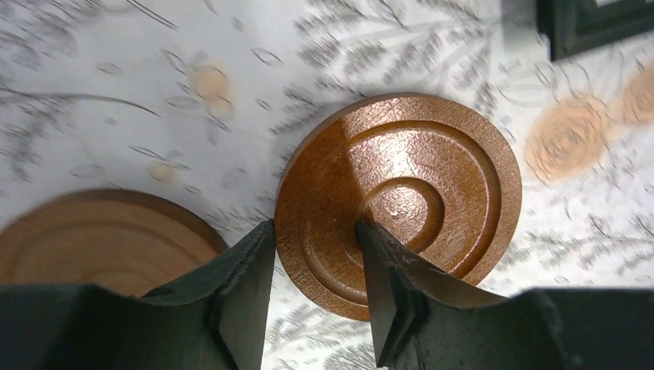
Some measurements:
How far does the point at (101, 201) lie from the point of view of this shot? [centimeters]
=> About 13.0cm
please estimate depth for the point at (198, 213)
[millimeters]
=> About 146mm
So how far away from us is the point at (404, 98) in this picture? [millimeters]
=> About 126mm
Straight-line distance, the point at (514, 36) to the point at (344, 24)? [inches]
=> About 2.7in
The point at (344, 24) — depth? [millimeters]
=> About 122mm
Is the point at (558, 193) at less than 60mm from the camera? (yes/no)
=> No
